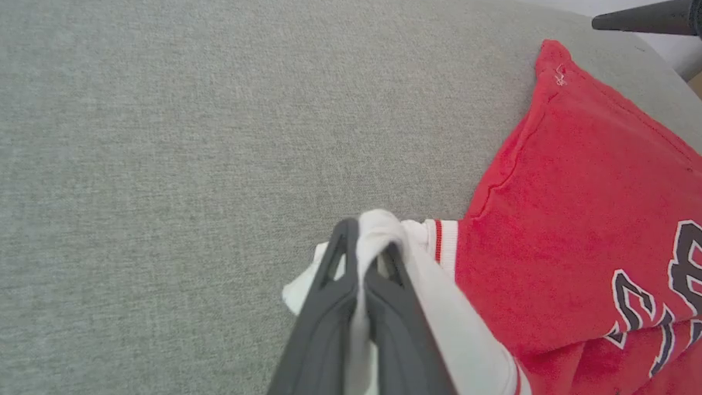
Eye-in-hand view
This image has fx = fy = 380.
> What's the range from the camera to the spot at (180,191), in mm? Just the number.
175
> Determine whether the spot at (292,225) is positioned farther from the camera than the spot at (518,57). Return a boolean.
False
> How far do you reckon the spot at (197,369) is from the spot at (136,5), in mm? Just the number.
214
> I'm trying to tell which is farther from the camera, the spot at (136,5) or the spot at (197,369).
spot at (136,5)
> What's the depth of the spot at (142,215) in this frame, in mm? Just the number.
165
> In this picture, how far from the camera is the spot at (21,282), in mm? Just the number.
142
